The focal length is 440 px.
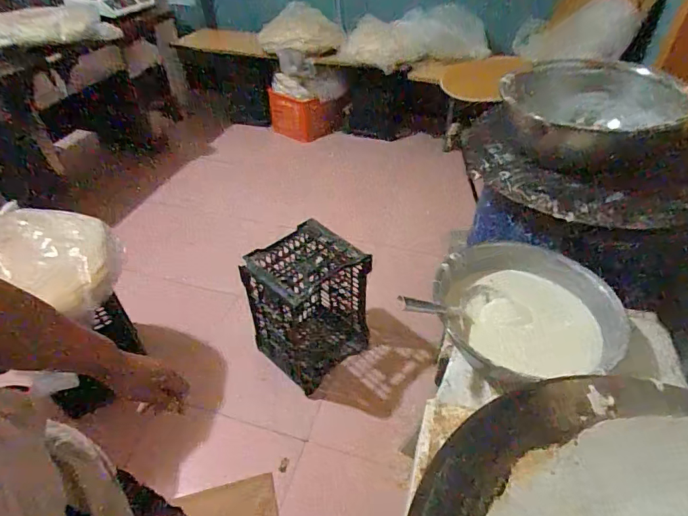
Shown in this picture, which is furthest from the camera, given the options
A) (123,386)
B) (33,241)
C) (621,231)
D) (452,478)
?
(33,241)

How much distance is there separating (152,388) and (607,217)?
995 millimetres

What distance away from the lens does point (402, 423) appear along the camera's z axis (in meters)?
1.40

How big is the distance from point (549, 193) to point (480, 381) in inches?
19.44

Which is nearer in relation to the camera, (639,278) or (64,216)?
(639,278)

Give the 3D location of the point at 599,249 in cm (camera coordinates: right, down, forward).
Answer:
(61.0, -2.1, 103.9)

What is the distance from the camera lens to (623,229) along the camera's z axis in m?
1.00

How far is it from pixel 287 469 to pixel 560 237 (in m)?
1.03

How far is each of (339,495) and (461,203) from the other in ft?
3.33

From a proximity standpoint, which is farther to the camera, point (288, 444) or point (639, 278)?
point (288, 444)

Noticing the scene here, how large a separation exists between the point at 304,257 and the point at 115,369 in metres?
0.86

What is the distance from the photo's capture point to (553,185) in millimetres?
1046

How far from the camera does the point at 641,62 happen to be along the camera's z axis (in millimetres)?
998

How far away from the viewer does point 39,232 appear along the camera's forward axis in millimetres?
1170

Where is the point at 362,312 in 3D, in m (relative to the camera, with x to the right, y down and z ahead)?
(0.071, 0.205, 1.646)

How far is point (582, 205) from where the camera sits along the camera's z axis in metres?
1.01

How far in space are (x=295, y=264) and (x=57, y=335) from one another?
897 mm

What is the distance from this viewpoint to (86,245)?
1188 millimetres

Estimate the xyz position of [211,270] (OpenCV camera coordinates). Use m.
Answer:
(-0.573, 0.055, 1.876)

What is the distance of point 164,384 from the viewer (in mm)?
619

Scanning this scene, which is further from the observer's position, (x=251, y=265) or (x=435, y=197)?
(x=435, y=197)

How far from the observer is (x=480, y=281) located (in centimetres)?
102.5

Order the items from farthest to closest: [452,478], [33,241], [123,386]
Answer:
[33,241] > [123,386] > [452,478]
